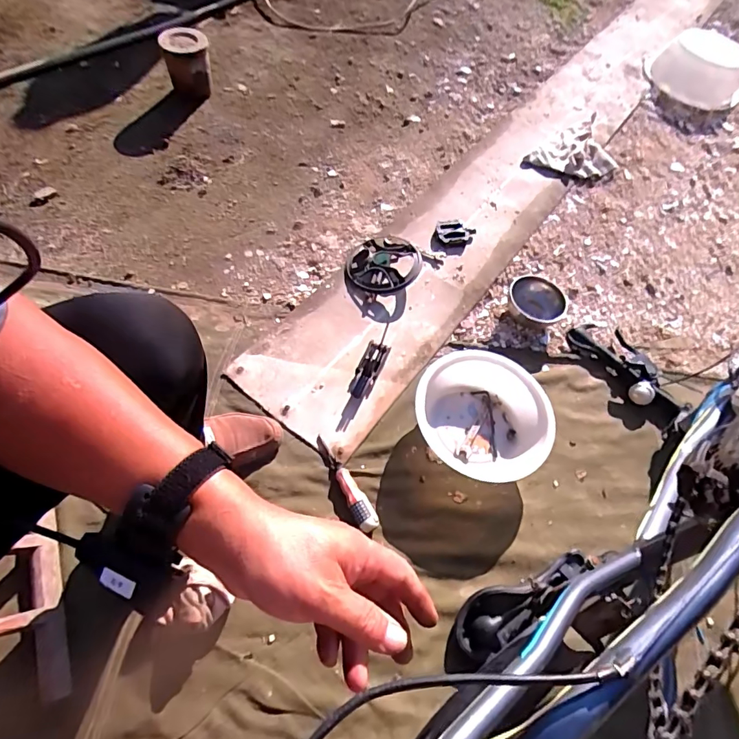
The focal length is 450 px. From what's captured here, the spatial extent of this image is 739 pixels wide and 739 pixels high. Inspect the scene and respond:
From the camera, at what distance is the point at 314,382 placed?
35.42 inches

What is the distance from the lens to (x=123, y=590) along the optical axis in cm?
29.5

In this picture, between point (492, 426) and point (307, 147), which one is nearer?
point (492, 426)

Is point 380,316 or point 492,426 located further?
point 380,316

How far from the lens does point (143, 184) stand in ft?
3.945

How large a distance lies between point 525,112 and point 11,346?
146.9 cm

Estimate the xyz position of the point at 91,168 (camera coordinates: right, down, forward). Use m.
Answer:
(-0.748, -0.541, 1.215)

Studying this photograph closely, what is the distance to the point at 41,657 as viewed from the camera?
62.8 cm

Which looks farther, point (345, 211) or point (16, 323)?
point (345, 211)

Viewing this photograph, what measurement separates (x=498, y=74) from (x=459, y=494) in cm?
132.0

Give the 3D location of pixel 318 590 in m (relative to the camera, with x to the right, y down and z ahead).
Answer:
(-0.031, 0.133, 0.272)

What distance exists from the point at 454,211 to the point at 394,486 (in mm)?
717

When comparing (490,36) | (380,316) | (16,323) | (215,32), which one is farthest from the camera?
(215,32)

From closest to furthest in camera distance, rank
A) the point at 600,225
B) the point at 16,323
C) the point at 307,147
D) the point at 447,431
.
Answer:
1. the point at 16,323
2. the point at 447,431
3. the point at 600,225
4. the point at 307,147

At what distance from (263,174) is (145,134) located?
0.380 m

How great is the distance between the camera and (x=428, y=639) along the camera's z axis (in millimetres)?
686

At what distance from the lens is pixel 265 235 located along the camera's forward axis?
3.697 feet

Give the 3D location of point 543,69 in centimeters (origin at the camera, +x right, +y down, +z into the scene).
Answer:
(55.4, -95.6, 143.9)

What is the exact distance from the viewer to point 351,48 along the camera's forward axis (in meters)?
1.529

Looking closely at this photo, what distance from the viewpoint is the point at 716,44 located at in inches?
51.07

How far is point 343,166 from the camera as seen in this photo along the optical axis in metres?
1.257

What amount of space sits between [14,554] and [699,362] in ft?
4.453

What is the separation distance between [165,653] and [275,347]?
1.797ft
